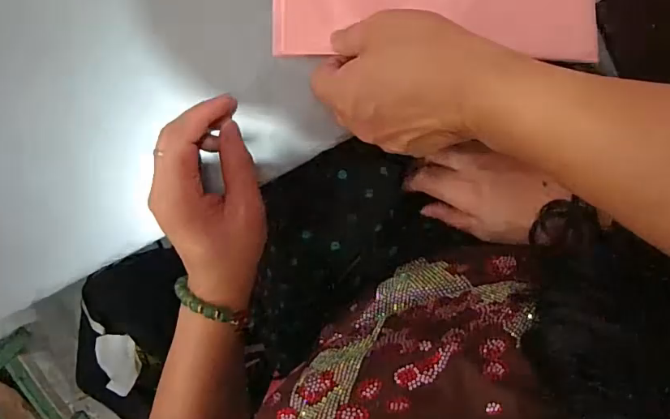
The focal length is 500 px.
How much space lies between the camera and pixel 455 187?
0.357 meters

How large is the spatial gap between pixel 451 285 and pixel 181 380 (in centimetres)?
21.1

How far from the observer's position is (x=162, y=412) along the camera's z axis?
36.9cm

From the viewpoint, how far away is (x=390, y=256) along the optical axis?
15.99 inches

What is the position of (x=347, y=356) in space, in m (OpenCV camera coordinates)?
(0.007, 0.089, 0.291)

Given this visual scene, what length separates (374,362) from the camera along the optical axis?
0.276 m

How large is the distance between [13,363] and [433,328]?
3.009 ft

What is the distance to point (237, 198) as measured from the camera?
1.007ft

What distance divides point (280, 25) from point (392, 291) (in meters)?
0.202

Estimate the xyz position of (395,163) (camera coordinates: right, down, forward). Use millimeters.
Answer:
(49, -37, 406)

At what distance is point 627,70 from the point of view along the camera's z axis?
76.8cm

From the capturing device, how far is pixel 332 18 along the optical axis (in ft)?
1.069

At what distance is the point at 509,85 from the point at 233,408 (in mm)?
297

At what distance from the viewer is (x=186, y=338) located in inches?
13.75

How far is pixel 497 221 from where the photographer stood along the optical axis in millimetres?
347

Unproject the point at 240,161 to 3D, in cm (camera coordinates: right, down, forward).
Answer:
(-5.9, -2.9, 31.0)
